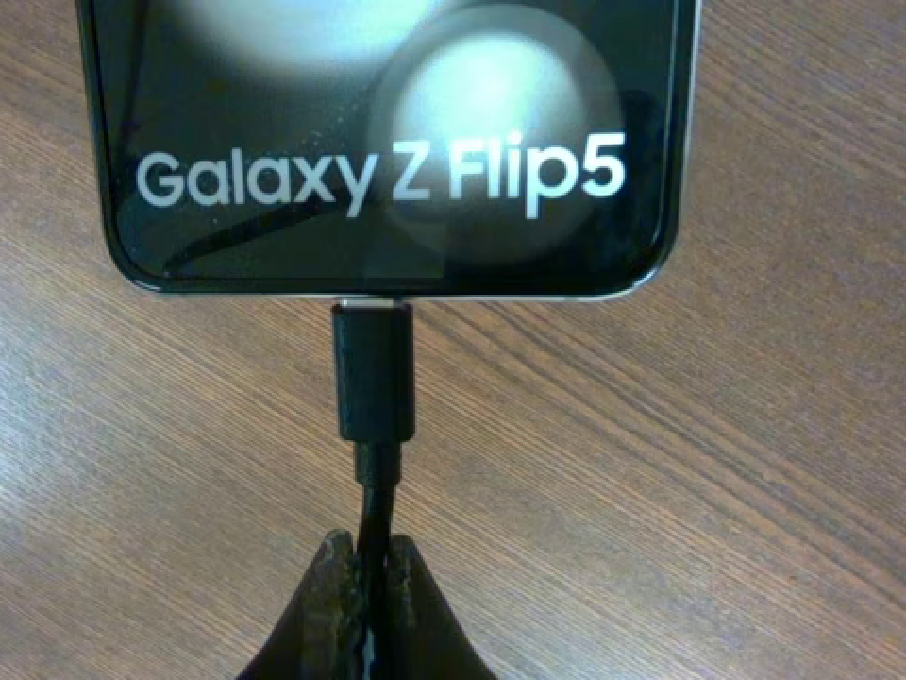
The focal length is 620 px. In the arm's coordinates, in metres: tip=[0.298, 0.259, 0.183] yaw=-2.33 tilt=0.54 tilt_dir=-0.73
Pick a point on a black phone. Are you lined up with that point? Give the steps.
Black phone: pixel (359, 148)
Where the gripper would land: (388, 461)
Gap right in the image: about -0.001 m
Gap up in the image: about 0.054 m
Image right, in the arm's axes = (cos(yaw), sin(yaw)) = (cos(-2.33), sin(-2.33)) = (-0.688, -0.725)
Image up, in the arm's axes = (-sin(yaw), cos(yaw)) = (0.725, -0.688)
Move = gap right * image right + gap up * image up = -0.001 * (-0.688, -0.725) + 0.054 * (0.725, -0.688) = (0.040, -0.036) m
Target = tip + move = (0.298, 0.259) + (0.040, -0.036) = (0.338, 0.223) m
Distance to move = sqrt(0.040^2 + (-0.036)^2) = 0.054 m
Lined up (within 0.02 m)? 0.054 >= 0.02, so no
